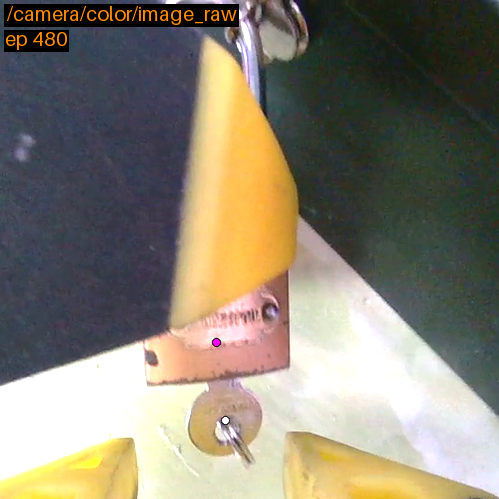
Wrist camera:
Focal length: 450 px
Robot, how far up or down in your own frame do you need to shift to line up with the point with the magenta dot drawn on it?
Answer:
Move 0.029 m up.
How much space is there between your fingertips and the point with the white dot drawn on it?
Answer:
About 0.011 m from the point with the white dot drawn on it.
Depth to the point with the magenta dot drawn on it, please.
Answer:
Approximately 0.080 m.
